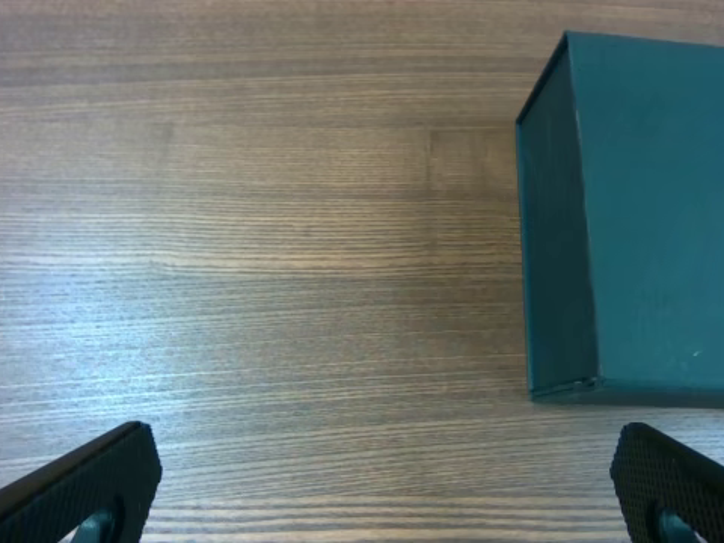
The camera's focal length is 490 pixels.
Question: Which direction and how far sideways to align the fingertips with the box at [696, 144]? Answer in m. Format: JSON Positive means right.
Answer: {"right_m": 0.149}

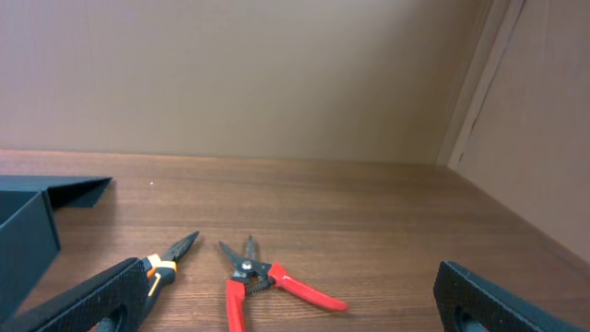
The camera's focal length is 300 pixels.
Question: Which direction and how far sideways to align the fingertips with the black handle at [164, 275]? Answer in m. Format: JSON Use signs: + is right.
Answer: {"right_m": -0.132}

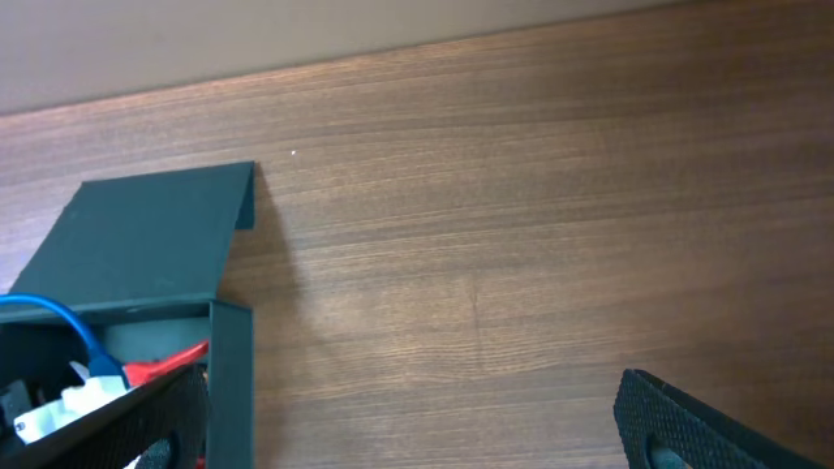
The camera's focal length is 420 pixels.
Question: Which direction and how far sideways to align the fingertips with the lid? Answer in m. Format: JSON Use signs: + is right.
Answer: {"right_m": -0.268}

